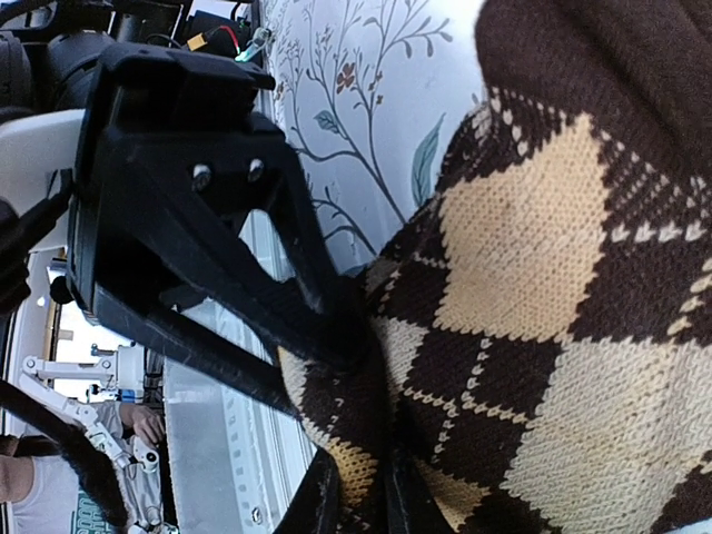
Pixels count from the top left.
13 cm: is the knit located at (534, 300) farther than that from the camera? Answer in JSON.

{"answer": false}

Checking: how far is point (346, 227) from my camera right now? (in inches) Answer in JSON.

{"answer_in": 5.4}

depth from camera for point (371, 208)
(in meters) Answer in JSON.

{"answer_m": 0.125}

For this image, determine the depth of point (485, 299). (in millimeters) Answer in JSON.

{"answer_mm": 70}

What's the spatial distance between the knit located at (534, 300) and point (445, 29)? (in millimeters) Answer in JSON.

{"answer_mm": 92}

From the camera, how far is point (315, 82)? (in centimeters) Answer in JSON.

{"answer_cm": 18.0}

